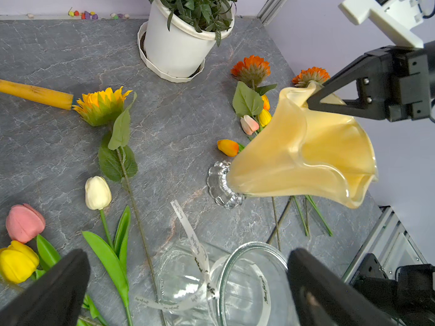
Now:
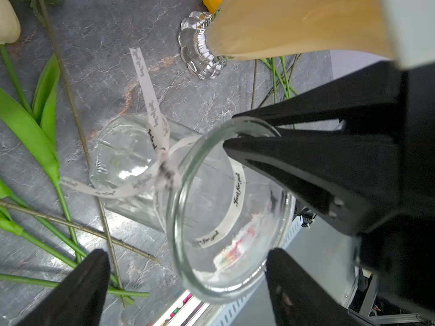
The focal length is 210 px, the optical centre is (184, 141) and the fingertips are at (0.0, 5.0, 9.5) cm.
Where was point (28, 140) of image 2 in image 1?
[112, 272]
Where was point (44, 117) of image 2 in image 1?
[121, 252]
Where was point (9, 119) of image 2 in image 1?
[102, 257]
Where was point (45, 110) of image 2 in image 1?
[122, 247]
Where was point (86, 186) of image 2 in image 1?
[155, 303]
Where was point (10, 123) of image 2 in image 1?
[102, 260]
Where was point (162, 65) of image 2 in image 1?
[195, 197]
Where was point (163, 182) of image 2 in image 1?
[211, 296]
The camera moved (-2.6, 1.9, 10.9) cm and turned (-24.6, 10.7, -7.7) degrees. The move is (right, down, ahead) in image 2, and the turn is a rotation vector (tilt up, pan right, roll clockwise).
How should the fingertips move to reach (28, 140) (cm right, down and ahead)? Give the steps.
In image 1: (112, 272)
Lens distortion: small
Without the rotation = (112, 272) rotated by (24.6, -10.7, 7.7) degrees = (68, 162)
Parallax in x = 68 - 28 = 40 px
Pixels from centre = 68 - 184 = -116 px
Depth = (focal length · move right - pixels from centre · move ahead) / parallax = (210 · (-2.6) - (-116) · 10.9) / 40 = (-546 - (-1264.4)) / 40 = 718.4 / 40 = 18.0 cm
Right of the camera = (x - centre x) · depth / focal length = (28 - 184) · 18.0 / 210 = -13.4 cm
Down from the camera = (y - centre y) · depth / focal length = (140 - 141) · 18.0 / 210 = -0.1 cm
From the fingertips = (right, down, depth) - fingertips = (-13.4, -0.1, 18.0) - (0.0, 5.0, 9.5) = (-13.4, -5.1, 8.5) cm
If I closed now, would that point be between the fingertips? no
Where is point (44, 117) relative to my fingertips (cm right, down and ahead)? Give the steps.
In image 1: (121, 252)
Lens distortion: small
Without the rotation = (121, 252) rotated by (24.6, -10.7, 7.7) degrees = (77, 146)
Parallax in x = 77 - 44 = 33 px
Pixels from centre = 77 - 184 = -107 px
Depth = (focal length · move right - pixels from centre · move ahead) / parallax = (210 · (-2.6) - (-107) · 10.9) / 33 = (-546 - (-1166.3)) / 33 = 620.3 / 33 = 18.8 cm
Right of the camera ≈ -12.5 cm
Down from the camera ≈ -2.0 cm
From the fingertips = (right, down, depth) - fingertips = (-12.5, -2.0, 18.8) - (0.0, 5.0, 9.5) = (-12.5, -7.0, 9.3) cm
If I closed now, would that point be between the fingertips? no
